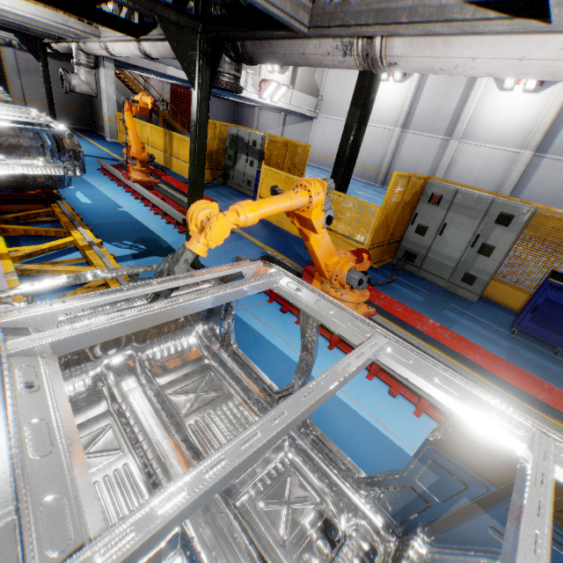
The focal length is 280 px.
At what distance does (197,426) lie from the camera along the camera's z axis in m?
2.32

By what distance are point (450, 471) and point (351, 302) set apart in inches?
102

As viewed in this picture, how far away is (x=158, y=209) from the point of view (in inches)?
287

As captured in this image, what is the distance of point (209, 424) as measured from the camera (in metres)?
2.35

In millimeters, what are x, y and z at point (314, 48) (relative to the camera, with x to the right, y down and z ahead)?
(336, -2373, 2871)

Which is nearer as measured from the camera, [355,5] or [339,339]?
[355,5]

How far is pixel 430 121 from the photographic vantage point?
19.0 metres

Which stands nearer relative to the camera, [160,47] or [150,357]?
[150,357]

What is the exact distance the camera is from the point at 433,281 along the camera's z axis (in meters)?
6.95

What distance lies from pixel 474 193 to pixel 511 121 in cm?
1565

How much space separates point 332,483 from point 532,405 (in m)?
3.53

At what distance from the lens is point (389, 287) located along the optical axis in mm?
6230

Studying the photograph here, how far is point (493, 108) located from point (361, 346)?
22.4 m

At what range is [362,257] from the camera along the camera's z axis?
4070mm

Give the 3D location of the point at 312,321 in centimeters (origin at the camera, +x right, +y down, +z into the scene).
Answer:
(19, 25, 172)

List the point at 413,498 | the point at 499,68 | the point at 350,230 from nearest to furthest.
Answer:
the point at 413,498 < the point at 499,68 < the point at 350,230

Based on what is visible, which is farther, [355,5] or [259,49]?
[259,49]

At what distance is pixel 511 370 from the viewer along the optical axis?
339cm

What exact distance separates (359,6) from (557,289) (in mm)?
5446

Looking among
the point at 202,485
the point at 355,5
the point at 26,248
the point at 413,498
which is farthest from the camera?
the point at 26,248

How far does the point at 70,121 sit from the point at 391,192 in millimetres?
19927

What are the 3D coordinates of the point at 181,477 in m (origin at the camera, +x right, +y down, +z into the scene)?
(-0.23, 0.46, 0.66)

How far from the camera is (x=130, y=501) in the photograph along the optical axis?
1.80 m
